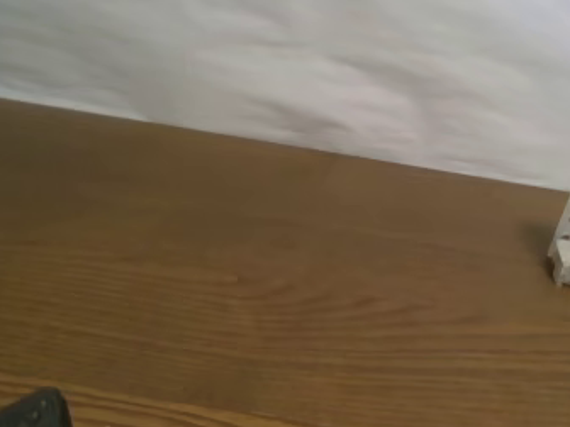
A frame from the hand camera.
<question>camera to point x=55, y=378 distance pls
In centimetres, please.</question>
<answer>about 32.1cm</answer>
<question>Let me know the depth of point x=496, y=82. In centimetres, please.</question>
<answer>about 56.3cm</answer>
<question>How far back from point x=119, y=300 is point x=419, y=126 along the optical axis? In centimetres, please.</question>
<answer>about 21.5cm</answer>
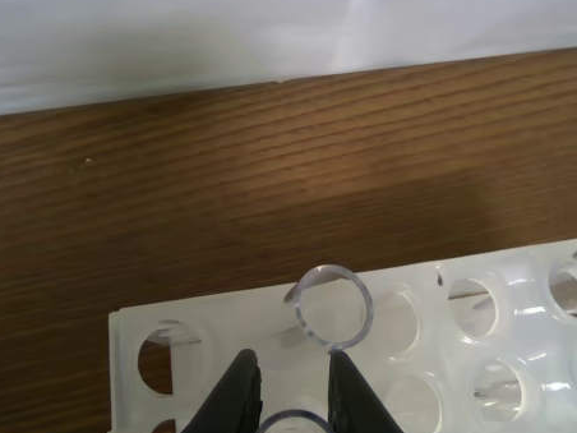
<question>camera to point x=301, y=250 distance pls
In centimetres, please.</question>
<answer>about 21.3cm</answer>
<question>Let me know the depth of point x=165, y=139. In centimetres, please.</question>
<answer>about 22.9cm</answer>
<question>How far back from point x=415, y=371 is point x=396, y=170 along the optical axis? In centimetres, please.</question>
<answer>about 12.1cm</answer>
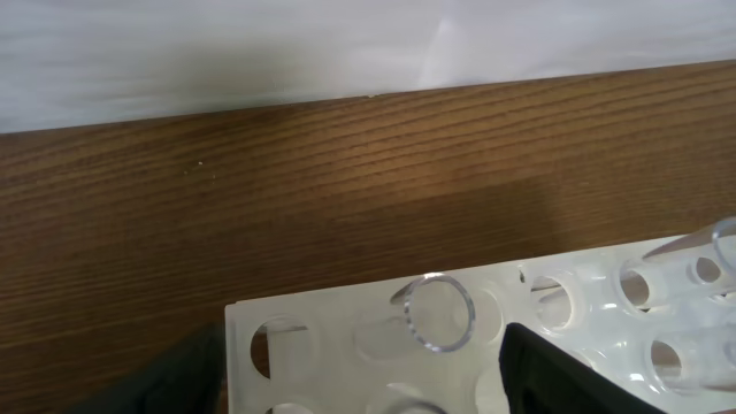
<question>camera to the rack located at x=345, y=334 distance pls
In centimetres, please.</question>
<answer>about 11.1cm</answer>
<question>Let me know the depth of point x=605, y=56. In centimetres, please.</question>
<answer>about 26.4cm</answer>
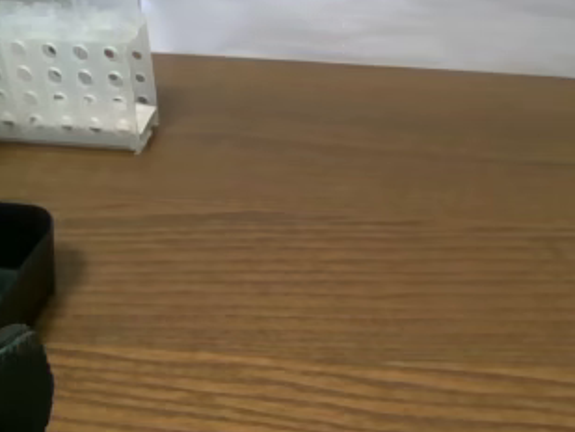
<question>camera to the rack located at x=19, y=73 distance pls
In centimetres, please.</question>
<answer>about 45.3cm</answer>
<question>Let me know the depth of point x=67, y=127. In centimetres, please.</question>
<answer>about 47.4cm</answer>
